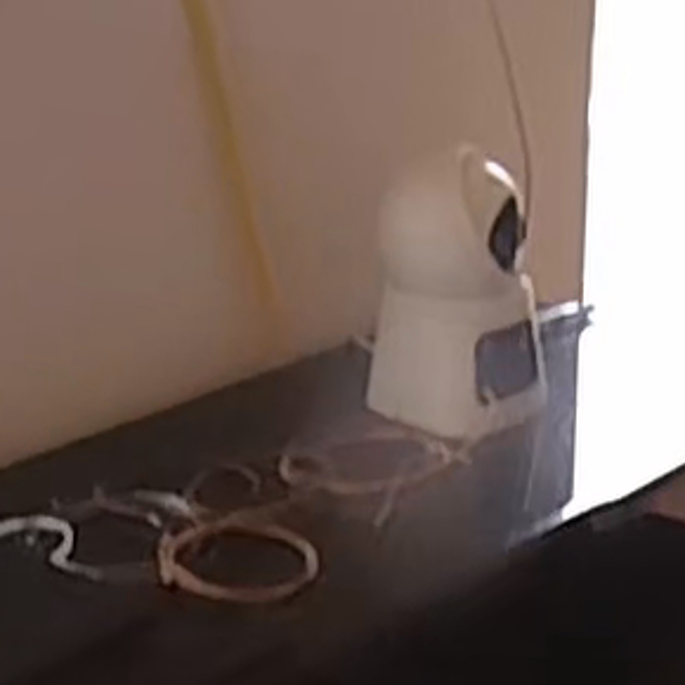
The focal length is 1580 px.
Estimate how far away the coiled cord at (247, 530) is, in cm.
64.2
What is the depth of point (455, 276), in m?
0.74
